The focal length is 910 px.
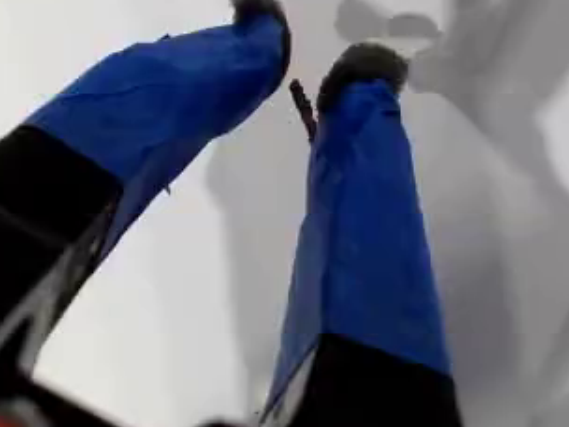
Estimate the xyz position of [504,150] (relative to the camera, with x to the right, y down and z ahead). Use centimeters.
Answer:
(4.3, -1.2, 17.6)

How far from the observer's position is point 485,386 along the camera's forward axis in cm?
19.4

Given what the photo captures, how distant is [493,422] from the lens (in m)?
0.20

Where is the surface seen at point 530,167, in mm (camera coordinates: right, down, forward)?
(47, -9, 175)

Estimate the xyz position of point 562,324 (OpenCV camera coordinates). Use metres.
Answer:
(0.055, 0.022, 0.182)

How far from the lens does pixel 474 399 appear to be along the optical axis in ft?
0.64

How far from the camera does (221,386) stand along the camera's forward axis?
22.4 cm

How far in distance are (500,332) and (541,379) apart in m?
0.01

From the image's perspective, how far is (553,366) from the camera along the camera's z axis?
0.19 metres

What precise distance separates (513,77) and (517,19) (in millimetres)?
11

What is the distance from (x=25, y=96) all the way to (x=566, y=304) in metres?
0.13

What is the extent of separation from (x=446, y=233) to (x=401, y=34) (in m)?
0.04

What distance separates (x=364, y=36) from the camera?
0.18 metres

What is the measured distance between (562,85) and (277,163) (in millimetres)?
64

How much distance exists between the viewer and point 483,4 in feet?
0.56

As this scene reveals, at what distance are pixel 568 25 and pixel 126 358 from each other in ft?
0.45

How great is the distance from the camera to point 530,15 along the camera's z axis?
0.17 meters

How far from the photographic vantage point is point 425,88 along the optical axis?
17.9cm
